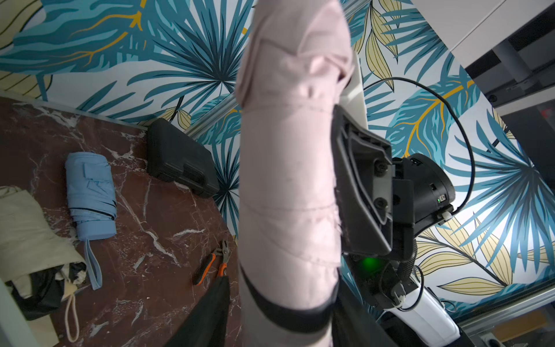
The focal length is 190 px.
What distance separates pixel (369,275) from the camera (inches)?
8.1in
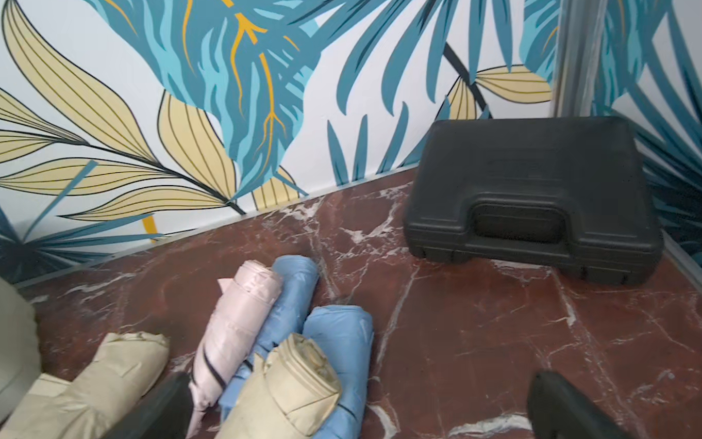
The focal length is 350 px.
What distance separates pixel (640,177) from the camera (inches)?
13.0in
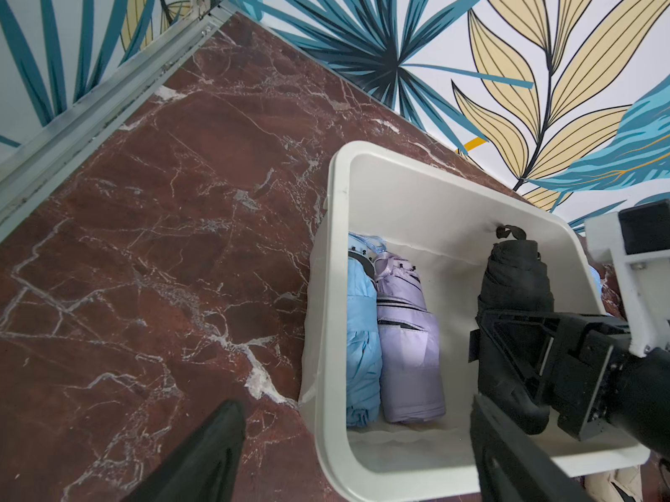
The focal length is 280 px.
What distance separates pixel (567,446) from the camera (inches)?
7.6in
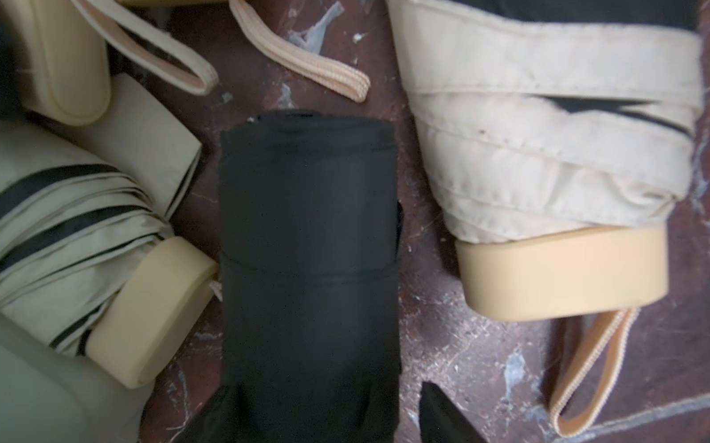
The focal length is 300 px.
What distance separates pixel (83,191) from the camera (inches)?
4.1in
